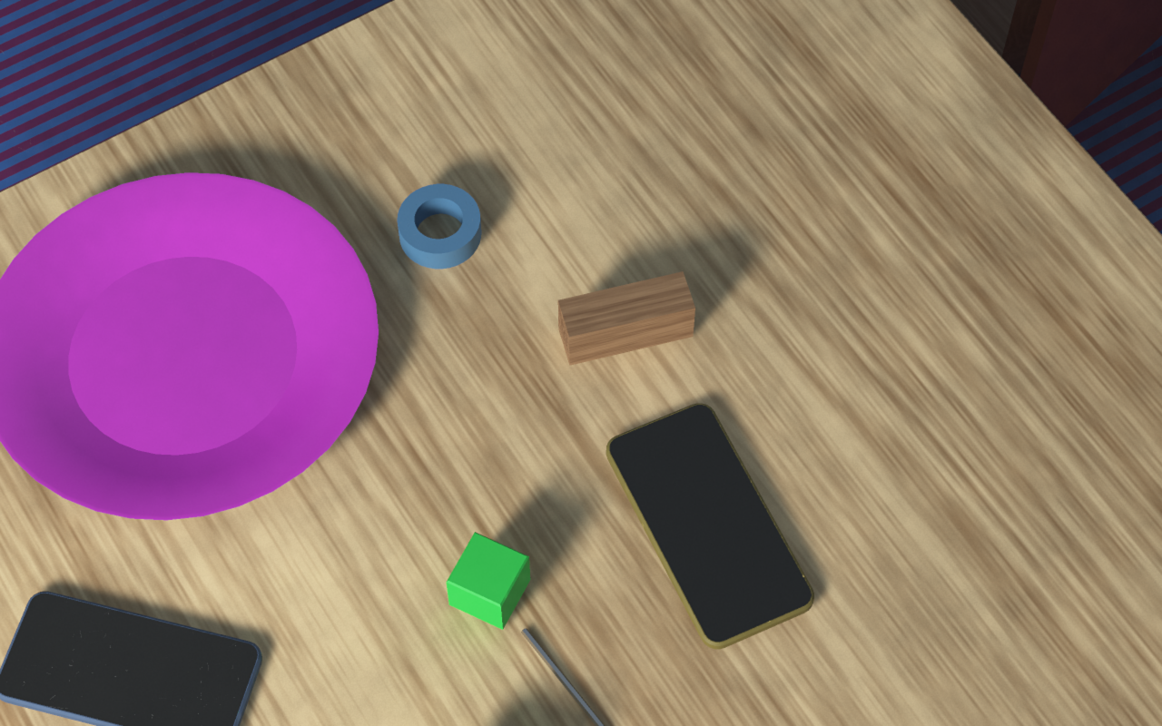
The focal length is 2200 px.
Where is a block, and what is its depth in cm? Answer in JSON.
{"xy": [488, 580], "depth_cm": 129.7}
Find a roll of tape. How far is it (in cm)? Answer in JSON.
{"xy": [433, 205], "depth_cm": 145.6}
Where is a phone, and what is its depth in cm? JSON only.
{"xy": [709, 525], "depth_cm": 134.5}
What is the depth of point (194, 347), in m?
1.412
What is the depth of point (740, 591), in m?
1.324
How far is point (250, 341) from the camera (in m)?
1.414
